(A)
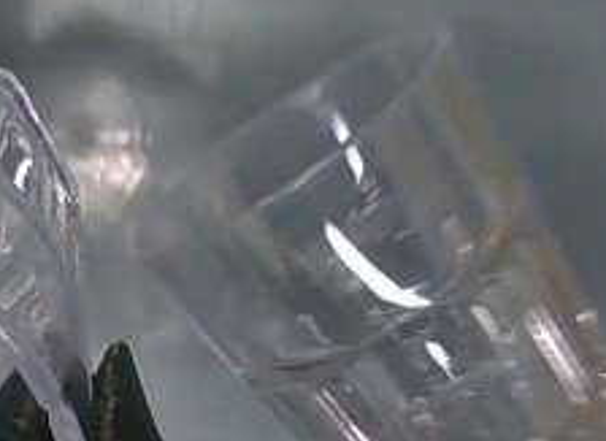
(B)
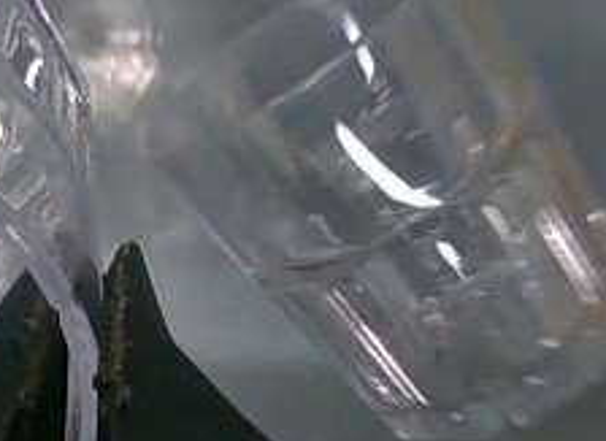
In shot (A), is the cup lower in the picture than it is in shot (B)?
Yes.

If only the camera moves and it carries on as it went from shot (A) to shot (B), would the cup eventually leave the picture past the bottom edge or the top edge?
The top edge.

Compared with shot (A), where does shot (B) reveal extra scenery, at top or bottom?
Bottom.

